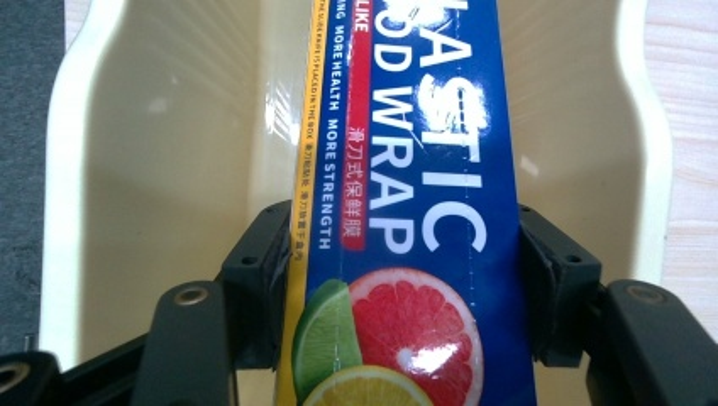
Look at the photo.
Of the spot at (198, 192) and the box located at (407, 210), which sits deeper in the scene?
The spot at (198, 192)
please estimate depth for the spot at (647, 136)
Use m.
0.105 metres
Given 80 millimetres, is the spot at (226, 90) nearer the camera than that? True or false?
False
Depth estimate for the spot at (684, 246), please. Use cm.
27.1 centimetres
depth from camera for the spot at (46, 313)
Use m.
0.090 metres
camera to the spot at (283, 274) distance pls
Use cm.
8.1 centimetres
